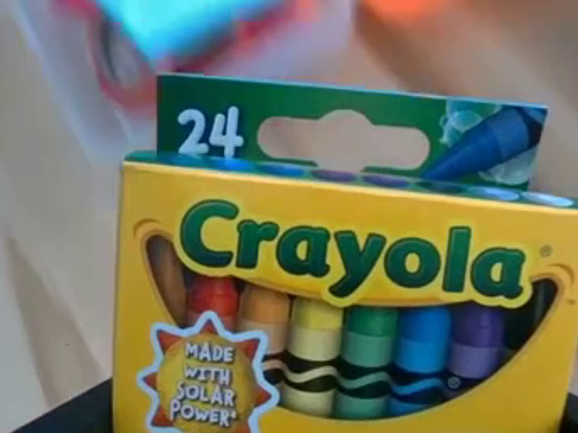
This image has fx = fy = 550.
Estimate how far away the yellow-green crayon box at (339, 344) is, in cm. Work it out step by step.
True size: about 6.6 cm
Opposite edges: (114, 336), (574, 353)
Size in the image = sqrt((574 - 114)^2 + (353 - 336)^2) = 460 px
Depth = focal length * true size / size in the image = 550 * 6.6 / 460 = 7.9 cm
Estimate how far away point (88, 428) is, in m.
0.080
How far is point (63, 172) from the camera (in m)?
0.271
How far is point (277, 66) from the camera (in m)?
0.251
